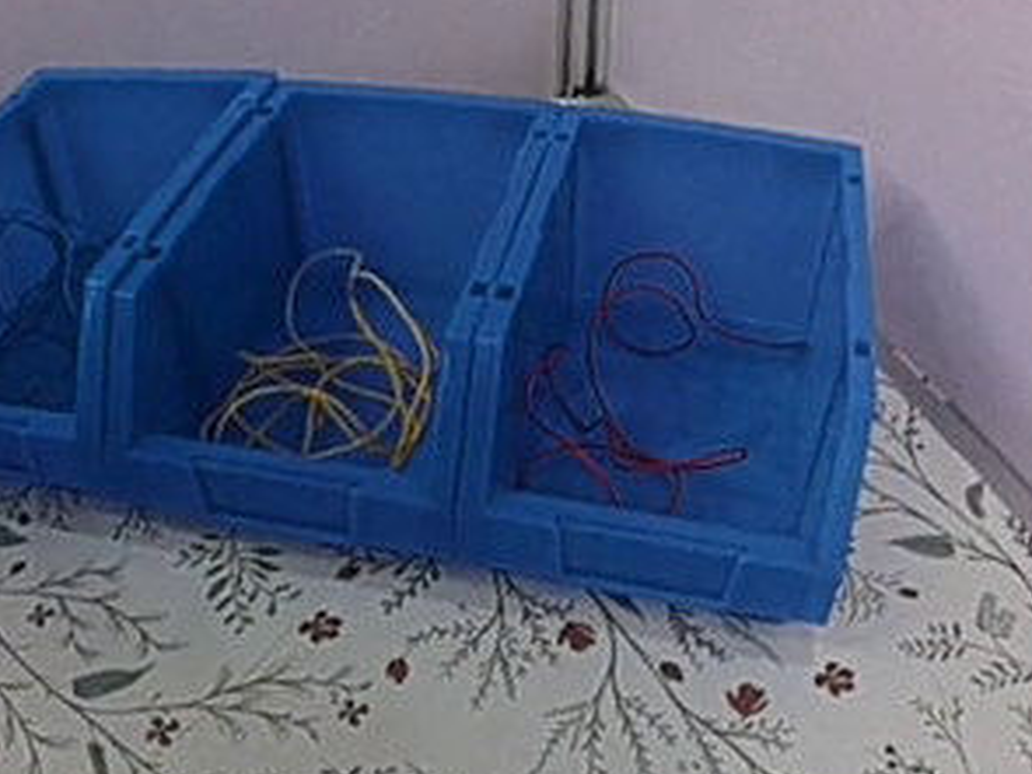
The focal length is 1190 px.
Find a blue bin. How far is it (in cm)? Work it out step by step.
Position in the image: (676, 527)
Endpoints: (477, 330), (871, 392)
Apparent size = sqrt((871 - 477)^2 + (392 - 330)^2) = 399 px
True size ≈ 14.9 cm
Depth = focal length * true size / apparent size = 1190 * 14.9 / 399 = 44.4 cm
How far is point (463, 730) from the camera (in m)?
0.46
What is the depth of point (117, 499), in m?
0.51
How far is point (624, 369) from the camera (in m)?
0.60
